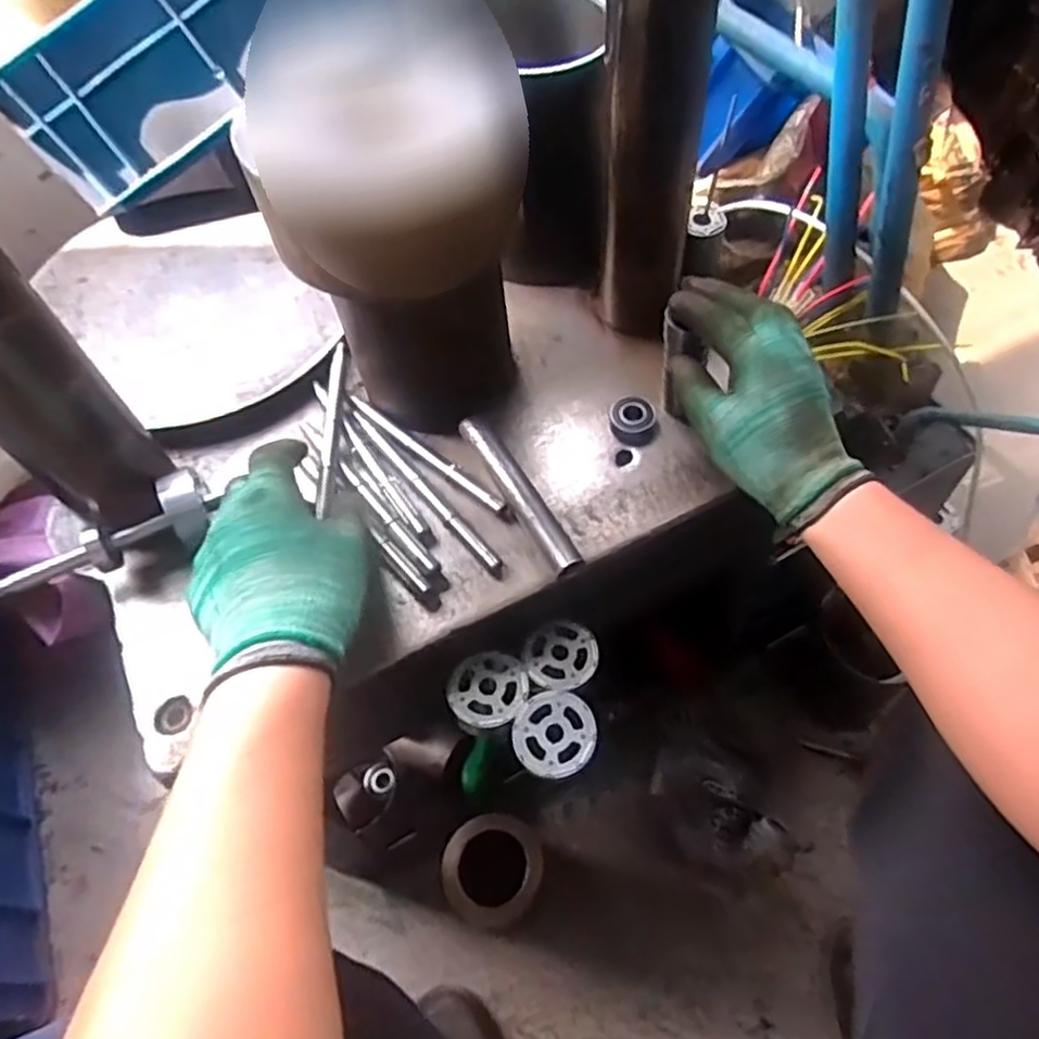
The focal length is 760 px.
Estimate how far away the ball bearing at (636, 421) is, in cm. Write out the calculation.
Edges: (632, 395), (632, 447)
Real span ~ 3.8 cm
Apparent span = 447 - 395 = 52 px
Depth = focal length * real span / apparent span = 760 * 3.8 / 52 = 55.5 cm
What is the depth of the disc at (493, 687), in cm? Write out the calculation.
Edges: (446, 690), (529, 690)
Real span ~ 5.4 cm
Apparent span = 529 - 446 = 83 px
Depth = focal length * real span / apparent span = 760 * 5.4 / 83 = 49.4 cm
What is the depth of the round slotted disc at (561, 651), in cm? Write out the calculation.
Edges: (522, 655), (599, 655)
Real span ~ 5.2 cm
Apparent span = 599 - 522 = 77 px
Depth = focal length * real span / apparent span = 760 * 5.2 / 77 = 51.3 cm
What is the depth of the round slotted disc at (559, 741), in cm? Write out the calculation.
Edges: (555, 690), (555, 781)
Real span ~ 5.7 cm
Apparent span = 781 - 690 = 91 px
Depth = focal length * real span / apparent span = 760 * 5.7 / 91 = 47.6 cm
